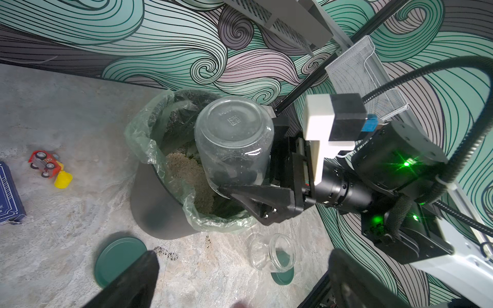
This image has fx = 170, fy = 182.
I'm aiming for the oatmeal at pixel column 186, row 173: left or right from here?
Left for the oatmeal at pixel column 186, row 173.
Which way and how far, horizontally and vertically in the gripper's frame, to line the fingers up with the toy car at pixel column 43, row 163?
It's 35.1 cm left and 5.7 cm down in the gripper's frame.
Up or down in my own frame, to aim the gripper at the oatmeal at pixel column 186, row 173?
In gripper coordinates, pointing straight at the oatmeal at pixel column 186, row 173 requires the gripper to move down.
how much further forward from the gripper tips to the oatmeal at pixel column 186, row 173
About 27.3 cm, forward only.
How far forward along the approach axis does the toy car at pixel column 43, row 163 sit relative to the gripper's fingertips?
Approximately 20.4 cm.
